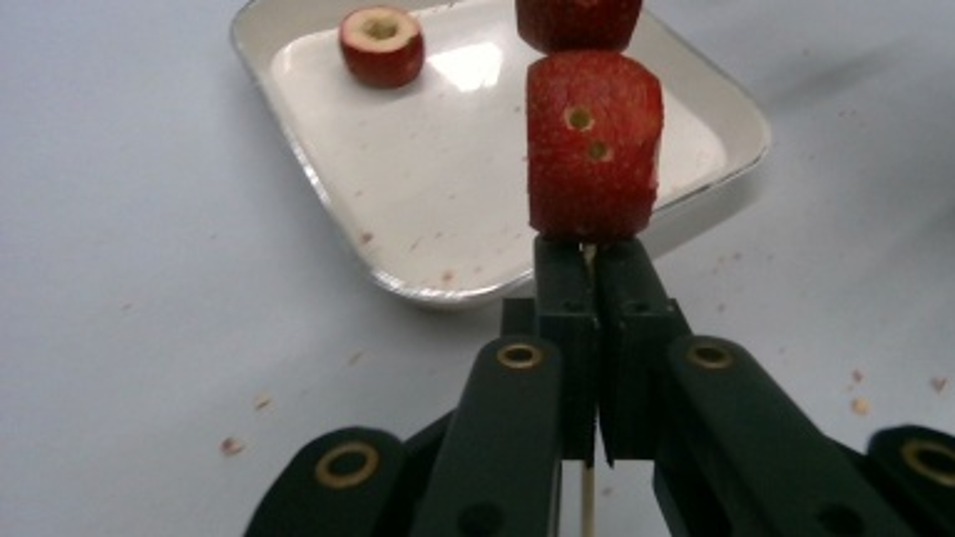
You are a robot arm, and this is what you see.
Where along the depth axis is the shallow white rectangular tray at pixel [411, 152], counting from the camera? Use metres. 0.176 m
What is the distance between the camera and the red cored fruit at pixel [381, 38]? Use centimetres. 19.3 cm
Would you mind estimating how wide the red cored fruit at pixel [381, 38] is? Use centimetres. 2.7 cm
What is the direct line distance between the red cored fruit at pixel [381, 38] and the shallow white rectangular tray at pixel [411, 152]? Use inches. 1.9 in
